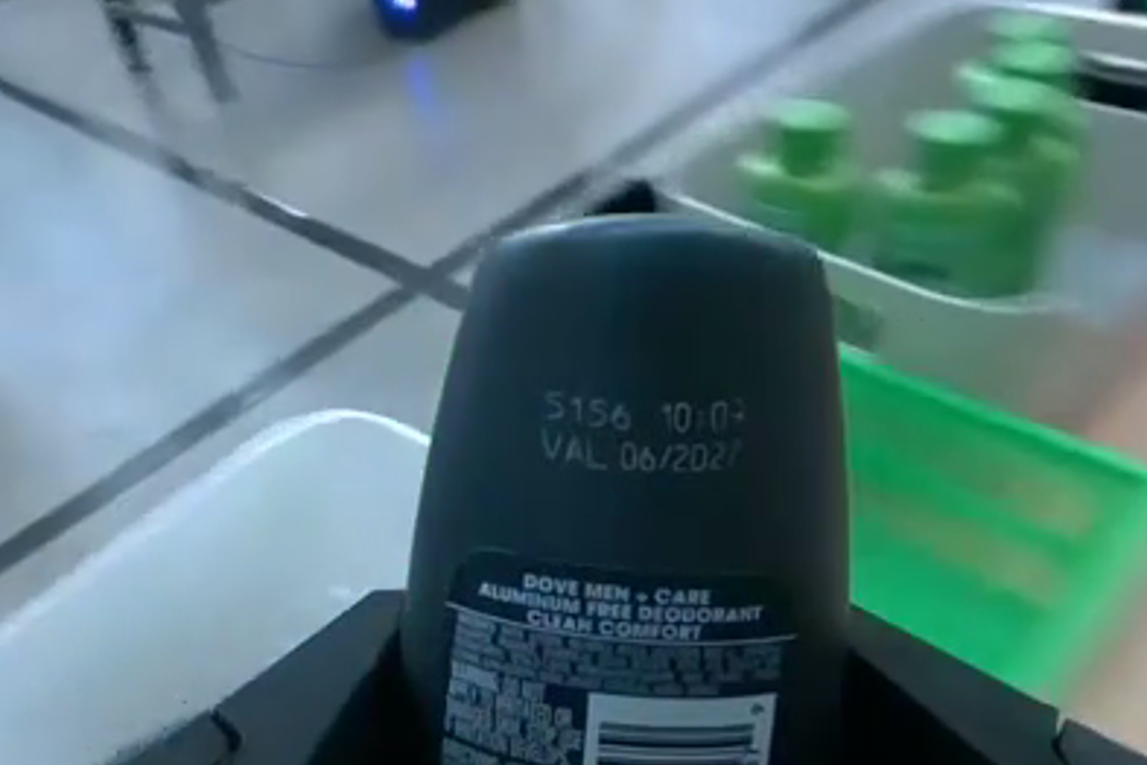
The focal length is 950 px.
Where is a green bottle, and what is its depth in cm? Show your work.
Position in the image: (944, 205)
Edge pixels: (874, 204), (1022, 204)
Apparent span = 1022 - 874 = 148 px
Physical span ≈ 4.6 cm
Distance from the camera = focal length × physical span / apparent span = 950 × 4.6 / 148 = 29.5 cm
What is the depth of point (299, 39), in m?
3.412
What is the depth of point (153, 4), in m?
3.225
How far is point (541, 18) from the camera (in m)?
3.231
